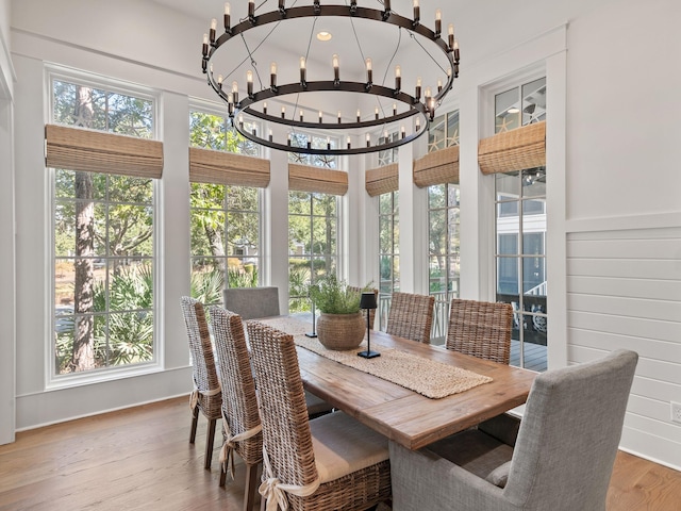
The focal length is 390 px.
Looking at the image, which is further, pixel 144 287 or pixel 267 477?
pixel 144 287

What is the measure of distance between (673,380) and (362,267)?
124 inches

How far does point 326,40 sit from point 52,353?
3.84 metres

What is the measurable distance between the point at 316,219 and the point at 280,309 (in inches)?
46.2

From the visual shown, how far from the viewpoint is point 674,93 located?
92.1 inches

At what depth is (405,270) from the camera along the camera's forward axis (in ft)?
13.8

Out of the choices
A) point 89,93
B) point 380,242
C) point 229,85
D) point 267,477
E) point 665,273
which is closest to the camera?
point 267,477

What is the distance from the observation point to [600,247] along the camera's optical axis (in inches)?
104

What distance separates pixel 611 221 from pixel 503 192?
97 centimetres

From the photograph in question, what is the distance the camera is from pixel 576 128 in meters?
2.77

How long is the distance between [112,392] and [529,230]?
12.1ft

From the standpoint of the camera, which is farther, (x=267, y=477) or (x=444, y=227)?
(x=444, y=227)

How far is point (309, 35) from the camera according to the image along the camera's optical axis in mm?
3992

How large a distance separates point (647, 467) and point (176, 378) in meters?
3.58

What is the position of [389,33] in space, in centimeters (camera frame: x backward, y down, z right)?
(-394, -224, 50)

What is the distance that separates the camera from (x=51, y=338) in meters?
3.14

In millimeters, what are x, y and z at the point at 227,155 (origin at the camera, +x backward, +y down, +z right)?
(-3850, -981, -1117)

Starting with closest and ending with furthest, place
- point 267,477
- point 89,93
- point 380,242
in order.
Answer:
point 267,477 < point 89,93 < point 380,242

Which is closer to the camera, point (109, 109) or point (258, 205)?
point (109, 109)

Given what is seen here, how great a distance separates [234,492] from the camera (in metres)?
2.15

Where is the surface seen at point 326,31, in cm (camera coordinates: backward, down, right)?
(-390, -223, -14)

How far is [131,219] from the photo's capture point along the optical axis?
11.5 ft

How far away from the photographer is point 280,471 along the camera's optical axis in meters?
1.56
